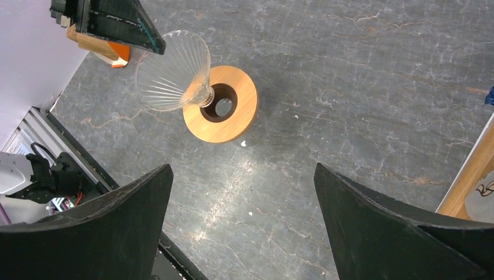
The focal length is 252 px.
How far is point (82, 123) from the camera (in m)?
0.66
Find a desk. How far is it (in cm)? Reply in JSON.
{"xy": [349, 87], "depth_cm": 46.3}
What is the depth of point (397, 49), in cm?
44.9
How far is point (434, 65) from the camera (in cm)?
42.6
